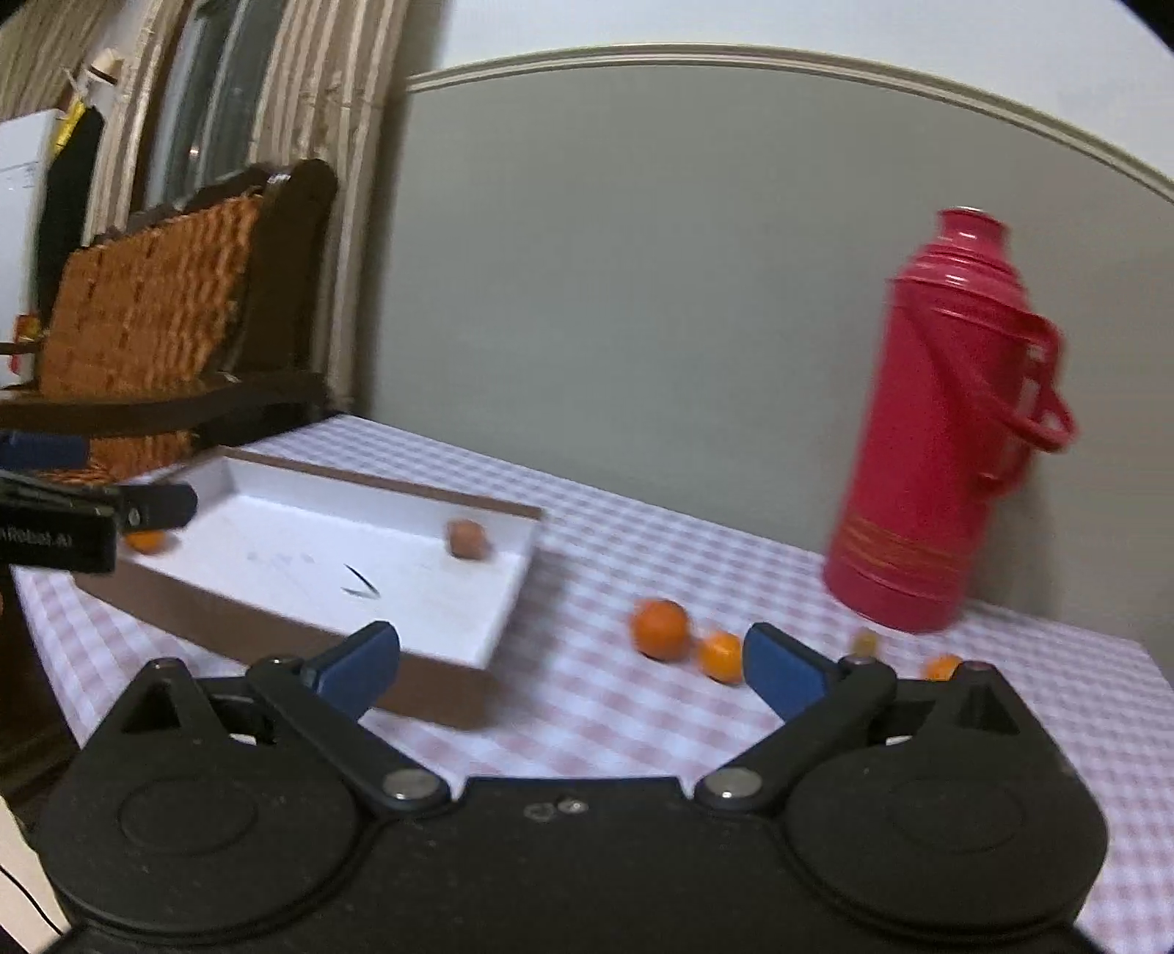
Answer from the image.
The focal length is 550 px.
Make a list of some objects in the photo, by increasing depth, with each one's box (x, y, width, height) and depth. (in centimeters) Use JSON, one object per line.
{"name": "orange fruit", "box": [922, 654, 41, 27], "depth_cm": 30.2}
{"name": "orange fruit", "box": [698, 632, 45, 53], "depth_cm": 32.3}
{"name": "orange fruit", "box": [125, 531, 42, 24], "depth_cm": 32.7}
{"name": "orange fruit", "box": [631, 599, 61, 62], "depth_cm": 33.4}
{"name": "red thermos flask", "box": [824, 208, 252, 424], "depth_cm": 33.9}
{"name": "small yellowish-brown object", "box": [849, 628, 31, 30], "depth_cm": 34.7}
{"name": "white cardboard box", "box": [75, 448, 467, 279], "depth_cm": 37.9}
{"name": "small brown object", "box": [447, 520, 42, 41], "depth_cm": 42.0}
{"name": "beige curtain", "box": [250, 0, 158, 409], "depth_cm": 63.1}
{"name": "wooden chair", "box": [0, 160, 337, 324], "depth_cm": 67.8}

